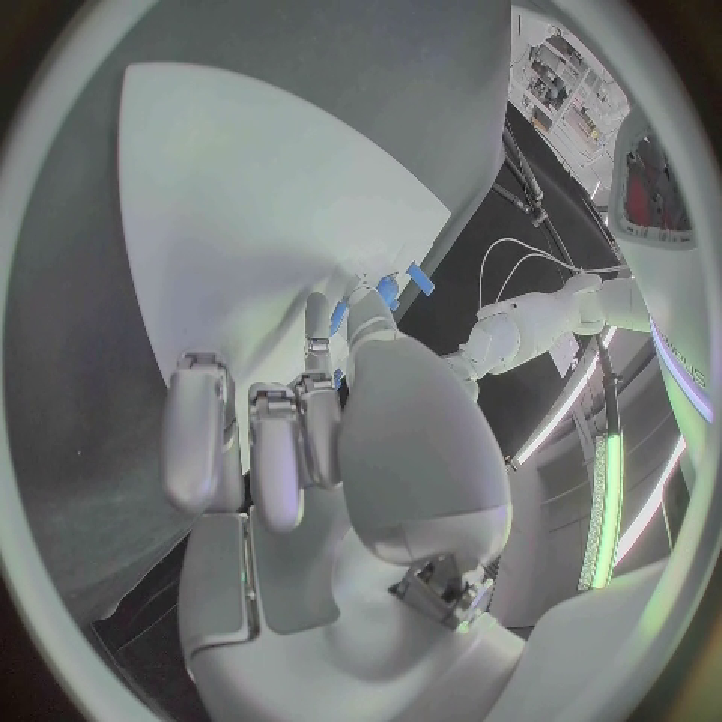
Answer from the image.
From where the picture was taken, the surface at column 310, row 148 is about 5.0 centimetres away.
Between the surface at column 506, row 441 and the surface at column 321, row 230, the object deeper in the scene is the surface at column 506, row 441.
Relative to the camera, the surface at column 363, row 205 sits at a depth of 9.5 centimetres.
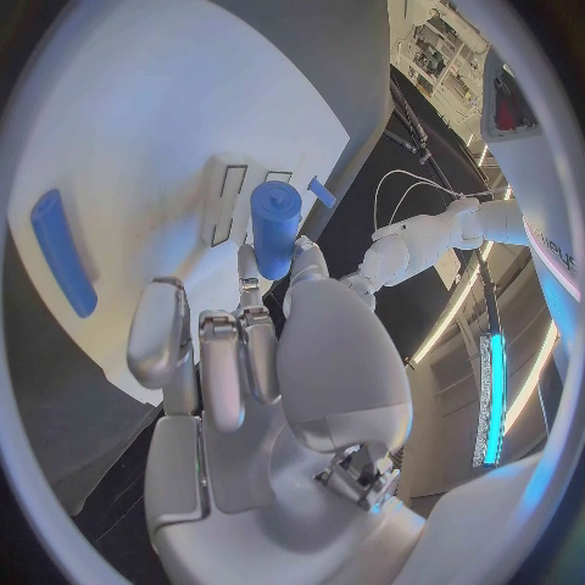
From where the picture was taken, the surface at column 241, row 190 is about 10.5 centimetres away.
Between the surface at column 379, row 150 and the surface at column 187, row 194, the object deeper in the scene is the surface at column 379, row 150.
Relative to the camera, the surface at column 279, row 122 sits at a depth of 10.0 centimetres.
